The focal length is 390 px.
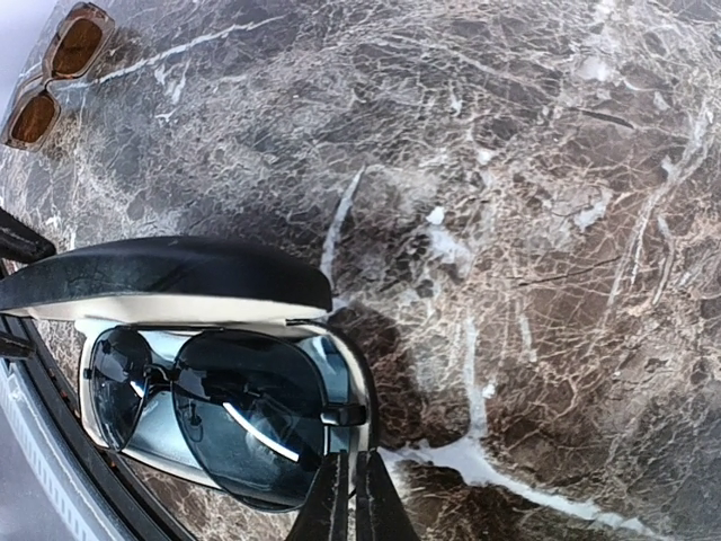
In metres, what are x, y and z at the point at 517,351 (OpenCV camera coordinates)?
(0.048, 0.023, 0.103)

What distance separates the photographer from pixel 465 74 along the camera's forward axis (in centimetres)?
11.7

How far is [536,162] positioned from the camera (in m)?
0.105

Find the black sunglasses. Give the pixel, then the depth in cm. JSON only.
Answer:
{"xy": [225, 417], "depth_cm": 10.3}

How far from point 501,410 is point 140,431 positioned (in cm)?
12.8

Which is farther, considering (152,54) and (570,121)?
(152,54)

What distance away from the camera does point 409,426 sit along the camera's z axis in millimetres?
113

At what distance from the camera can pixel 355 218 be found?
0.420 feet

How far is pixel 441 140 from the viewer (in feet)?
0.389

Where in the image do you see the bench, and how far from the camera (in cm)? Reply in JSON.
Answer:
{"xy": [541, 224], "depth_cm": 10.4}

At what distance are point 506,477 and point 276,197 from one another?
0.125m

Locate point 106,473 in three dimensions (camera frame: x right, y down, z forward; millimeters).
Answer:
(-145, 120, 177)

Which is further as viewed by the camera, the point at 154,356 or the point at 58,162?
the point at 58,162

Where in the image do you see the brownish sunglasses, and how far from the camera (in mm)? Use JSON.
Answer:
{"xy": [56, 72], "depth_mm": 222}

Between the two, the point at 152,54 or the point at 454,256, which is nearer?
the point at 454,256

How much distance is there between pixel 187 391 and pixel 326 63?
131 millimetres

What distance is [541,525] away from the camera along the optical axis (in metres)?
0.092

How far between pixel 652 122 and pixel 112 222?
251mm

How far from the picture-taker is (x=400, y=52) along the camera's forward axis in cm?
12.8

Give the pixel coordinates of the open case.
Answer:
[203,315]

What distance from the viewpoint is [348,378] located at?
0.099 meters
